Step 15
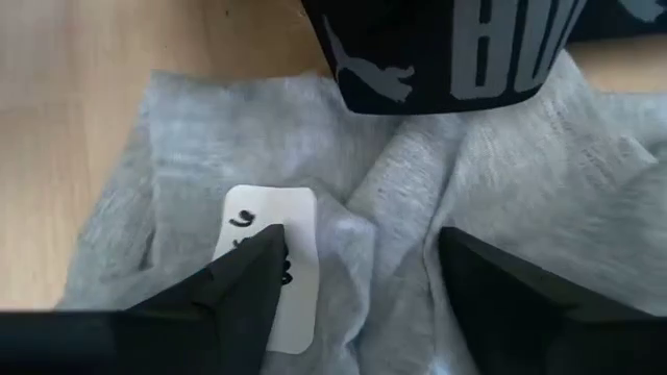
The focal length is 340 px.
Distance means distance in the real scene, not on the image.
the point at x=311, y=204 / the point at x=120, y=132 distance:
68 millimeters
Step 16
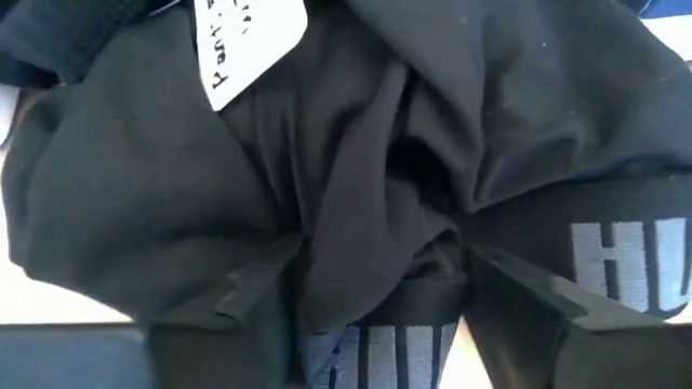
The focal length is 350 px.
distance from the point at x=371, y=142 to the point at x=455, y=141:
21 millimeters
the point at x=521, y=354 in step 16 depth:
71 millimeters
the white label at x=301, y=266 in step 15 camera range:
105 millimeters
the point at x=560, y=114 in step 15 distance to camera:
108 millimeters
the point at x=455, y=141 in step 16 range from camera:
87 millimeters
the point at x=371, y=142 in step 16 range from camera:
84 millimeters
